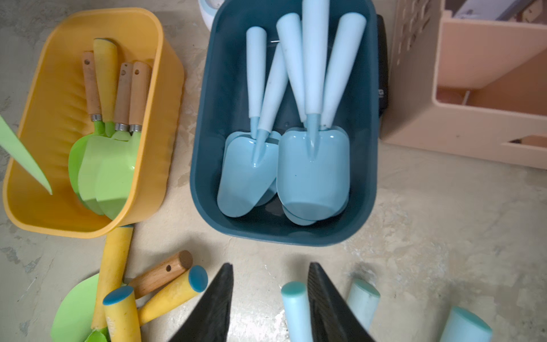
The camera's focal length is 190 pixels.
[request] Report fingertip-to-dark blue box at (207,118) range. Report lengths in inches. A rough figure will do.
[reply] 6
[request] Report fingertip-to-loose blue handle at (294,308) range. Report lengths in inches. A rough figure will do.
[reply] 4
